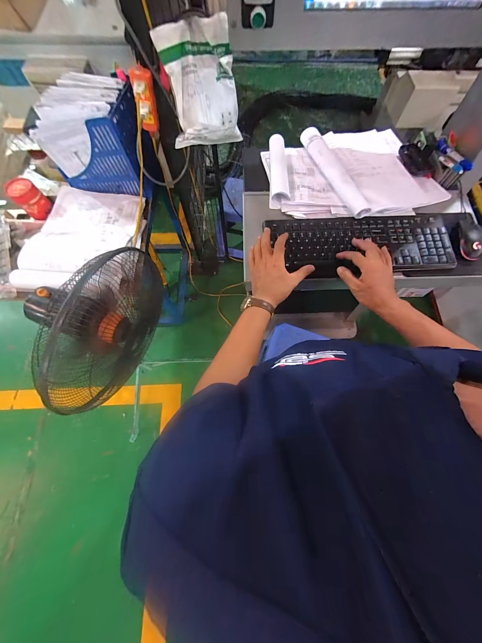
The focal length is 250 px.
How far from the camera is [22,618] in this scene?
122.5 cm

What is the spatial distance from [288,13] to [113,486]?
1.890 meters

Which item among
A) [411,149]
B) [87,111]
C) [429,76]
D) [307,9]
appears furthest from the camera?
[429,76]

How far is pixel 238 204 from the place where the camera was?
147.6 centimetres

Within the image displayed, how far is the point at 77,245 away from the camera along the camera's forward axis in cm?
85.9

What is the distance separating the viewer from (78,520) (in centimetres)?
133.0

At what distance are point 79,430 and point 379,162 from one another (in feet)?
5.940

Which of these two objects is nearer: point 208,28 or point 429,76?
point 208,28

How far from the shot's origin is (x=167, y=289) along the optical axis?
173.5 cm

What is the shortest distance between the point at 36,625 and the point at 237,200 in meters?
2.282

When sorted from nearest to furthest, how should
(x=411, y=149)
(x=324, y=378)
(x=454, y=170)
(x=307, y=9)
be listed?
(x=324, y=378) < (x=307, y=9) < (x=454, y=170) < (x=411, y=149)

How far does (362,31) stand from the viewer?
471 mm

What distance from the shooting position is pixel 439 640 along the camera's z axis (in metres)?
0.068

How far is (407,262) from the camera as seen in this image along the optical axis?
0.558m

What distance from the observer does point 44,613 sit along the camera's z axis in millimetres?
1228

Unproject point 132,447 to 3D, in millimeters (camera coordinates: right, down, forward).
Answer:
(-609, 710, 1475)

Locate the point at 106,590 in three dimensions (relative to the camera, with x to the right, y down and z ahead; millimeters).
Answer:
(-650, 1311, 1301)

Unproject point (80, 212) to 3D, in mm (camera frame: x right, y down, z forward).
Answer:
(-590, -408, 945)

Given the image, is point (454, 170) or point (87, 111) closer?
point (454, 170)

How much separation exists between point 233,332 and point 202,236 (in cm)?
131.9

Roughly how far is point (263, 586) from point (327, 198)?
702 mm

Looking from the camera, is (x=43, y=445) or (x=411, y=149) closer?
(x=411, y=149)

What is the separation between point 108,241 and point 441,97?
189.4 cm
